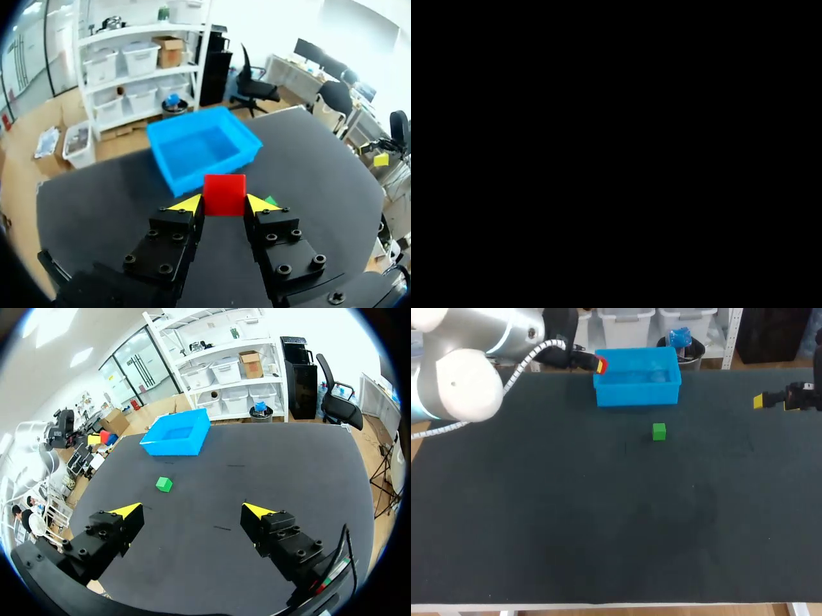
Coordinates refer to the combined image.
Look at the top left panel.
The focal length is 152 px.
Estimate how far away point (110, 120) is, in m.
1.14
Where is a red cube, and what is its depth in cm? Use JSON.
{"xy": [225, 193], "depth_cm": 11.3}
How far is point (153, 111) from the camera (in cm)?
135.7
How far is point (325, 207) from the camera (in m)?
0.33
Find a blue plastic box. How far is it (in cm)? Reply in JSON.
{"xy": [191, 179], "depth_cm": 26.5}
